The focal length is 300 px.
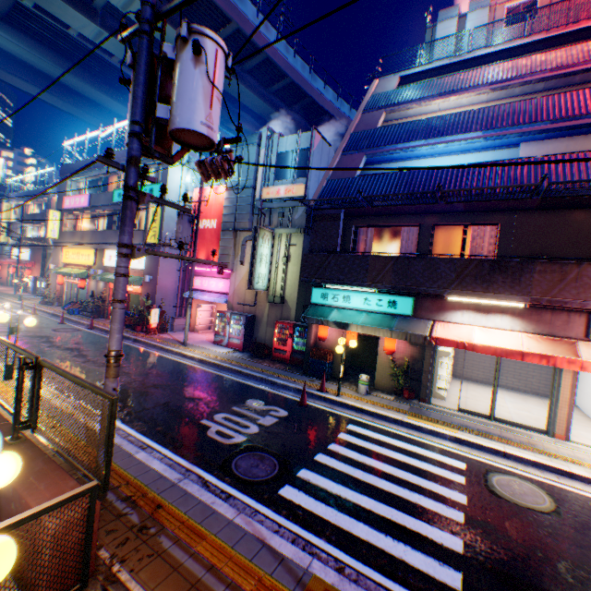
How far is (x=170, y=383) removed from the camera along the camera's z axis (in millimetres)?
11078

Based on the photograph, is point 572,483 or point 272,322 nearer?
point 572,483

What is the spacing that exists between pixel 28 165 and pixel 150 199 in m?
107

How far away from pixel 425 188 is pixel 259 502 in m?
10.7

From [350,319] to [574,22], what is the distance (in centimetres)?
1662

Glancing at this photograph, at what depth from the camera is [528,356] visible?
8875 millimetres

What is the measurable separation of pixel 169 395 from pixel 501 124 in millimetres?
15553

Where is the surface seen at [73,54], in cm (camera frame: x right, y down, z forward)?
(-2337, -2531, 3109)

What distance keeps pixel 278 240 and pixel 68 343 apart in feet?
40.0

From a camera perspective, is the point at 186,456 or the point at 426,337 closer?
the point at 186,456

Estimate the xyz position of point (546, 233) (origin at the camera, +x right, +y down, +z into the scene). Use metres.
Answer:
(8.11, -2.02, 9.56)

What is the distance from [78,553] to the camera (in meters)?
3.20

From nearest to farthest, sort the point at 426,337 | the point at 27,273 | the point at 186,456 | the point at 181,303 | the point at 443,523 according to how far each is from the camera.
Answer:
1. the point at 443,523
2. the point at 186,456
3. the point at 426,337
4. the point at 181,303
5. the point at 27,273

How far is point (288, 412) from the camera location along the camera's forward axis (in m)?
9.67

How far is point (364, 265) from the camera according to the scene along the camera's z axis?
11234mm

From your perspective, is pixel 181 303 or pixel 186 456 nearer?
pixel 186 456

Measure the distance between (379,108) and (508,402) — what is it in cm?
1538

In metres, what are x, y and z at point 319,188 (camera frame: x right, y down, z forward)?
(1.04, -4.71, 13.05)

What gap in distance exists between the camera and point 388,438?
8.62 m

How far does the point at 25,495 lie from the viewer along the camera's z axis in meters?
3.54

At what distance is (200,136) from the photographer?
4.95 m

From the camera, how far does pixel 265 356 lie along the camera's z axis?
52.1 feet

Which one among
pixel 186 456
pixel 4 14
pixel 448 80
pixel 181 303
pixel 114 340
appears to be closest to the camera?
pixel 114 340
